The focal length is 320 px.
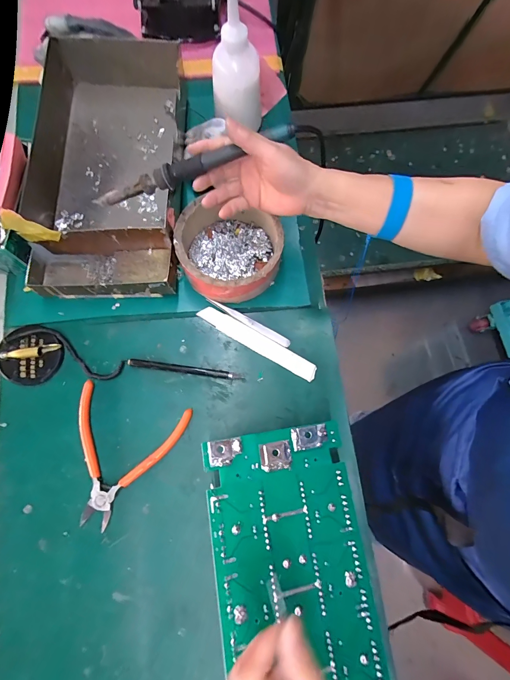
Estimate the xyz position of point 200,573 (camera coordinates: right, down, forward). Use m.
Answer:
(-0.056, 0.242, 0.331)

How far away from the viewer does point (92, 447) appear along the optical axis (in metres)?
0.354

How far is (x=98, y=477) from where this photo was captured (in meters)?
0.343

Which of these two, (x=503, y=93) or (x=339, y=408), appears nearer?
(x=339, y=408)

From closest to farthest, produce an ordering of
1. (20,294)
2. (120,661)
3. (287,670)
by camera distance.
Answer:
(287,670) < (120,661) < (20,294)

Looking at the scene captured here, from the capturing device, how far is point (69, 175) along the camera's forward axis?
1.399 ft

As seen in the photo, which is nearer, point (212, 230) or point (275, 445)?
point (275, 445)

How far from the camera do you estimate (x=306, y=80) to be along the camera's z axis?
108.8 centimetres

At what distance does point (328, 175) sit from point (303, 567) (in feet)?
1.200

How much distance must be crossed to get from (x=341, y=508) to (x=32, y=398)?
1.177 ft

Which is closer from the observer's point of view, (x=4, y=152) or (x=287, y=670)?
(x=287, y=670)

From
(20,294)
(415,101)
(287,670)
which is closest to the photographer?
(287,670)

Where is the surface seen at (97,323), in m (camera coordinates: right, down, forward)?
(-0.190, -0.020, 0.385)

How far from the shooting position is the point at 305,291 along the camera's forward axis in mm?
404

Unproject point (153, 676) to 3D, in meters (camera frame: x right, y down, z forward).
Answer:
(-0.099, 0.327, 0.310)

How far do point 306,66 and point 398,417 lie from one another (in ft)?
3.649

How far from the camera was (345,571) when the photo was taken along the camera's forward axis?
29.6 centimetres

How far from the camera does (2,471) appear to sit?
347mm

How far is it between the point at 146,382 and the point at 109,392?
0.139ft

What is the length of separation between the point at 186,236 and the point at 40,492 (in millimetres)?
327

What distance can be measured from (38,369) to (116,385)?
8.9 centimetres

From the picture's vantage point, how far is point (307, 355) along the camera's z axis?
38.5cm

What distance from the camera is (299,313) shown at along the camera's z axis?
0.399 meters
